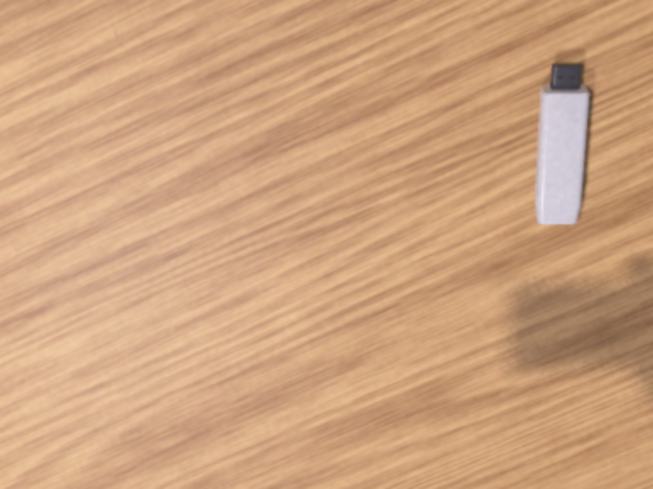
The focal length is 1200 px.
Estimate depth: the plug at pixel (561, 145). 332mm.
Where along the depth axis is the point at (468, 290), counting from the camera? 363mm.
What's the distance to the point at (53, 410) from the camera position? 385mm.
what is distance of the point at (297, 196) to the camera 349mm.
